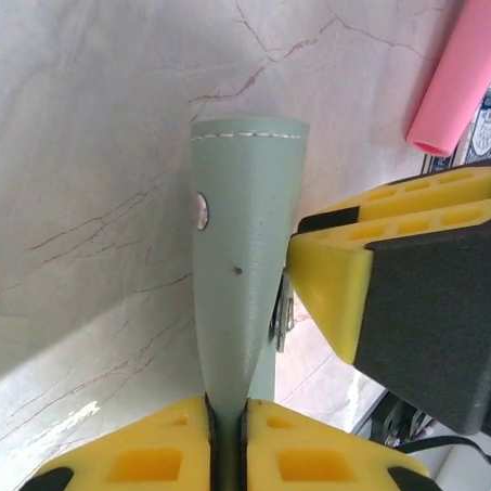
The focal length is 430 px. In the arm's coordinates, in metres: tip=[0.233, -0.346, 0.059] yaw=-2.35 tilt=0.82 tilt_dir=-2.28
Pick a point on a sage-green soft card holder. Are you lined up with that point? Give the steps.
Sage-green soft card holder: pixel (242, 250)
Going straight down, the gripper lands at: (121, 348)
Error right in the image ≈ 0.001 m
Error up in the image ≈ 0.040 m
Image right, in the arm's axes = (cos(yaw), sin(yaw)) = (cos(-2.35), sin(-2.35)) = (-0.703, -0.711)
Image up, in the arm's axes = (-sin(yaw), cos(yaw)) = (0.711, -0.703)
Move = error right × image right + error up × image up = 0.001 × (-0.703, -0.711) + 0.040 × (0.711, -0.703) = (0.028, -0.029) m
Target = tip + move = (0.233, -0.346) + (0.028, -0.029) = (0.261, -0.375) m
Length of the move = √(0.028² + (-0.029)²) = 0.040 m
Lined up (within 0.02 m)? 0.040 ≥ 0.02, so no
